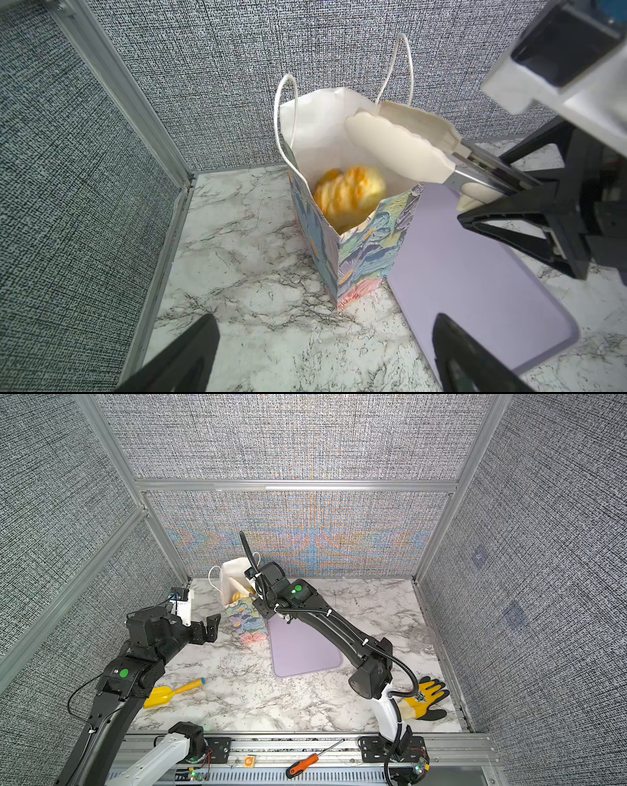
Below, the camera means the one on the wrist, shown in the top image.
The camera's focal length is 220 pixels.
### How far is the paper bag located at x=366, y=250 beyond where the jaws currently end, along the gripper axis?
16.4 centimetres

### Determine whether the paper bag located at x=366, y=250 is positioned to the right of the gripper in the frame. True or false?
True

